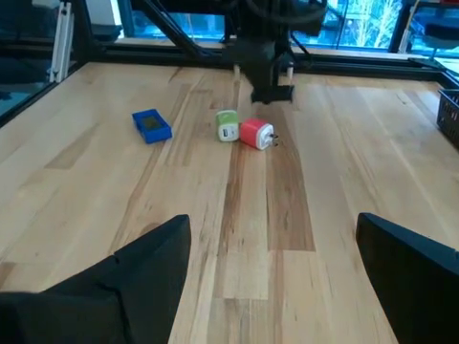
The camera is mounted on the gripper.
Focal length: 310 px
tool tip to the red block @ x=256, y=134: 11.3 in
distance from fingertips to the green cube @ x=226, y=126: 12.0 in
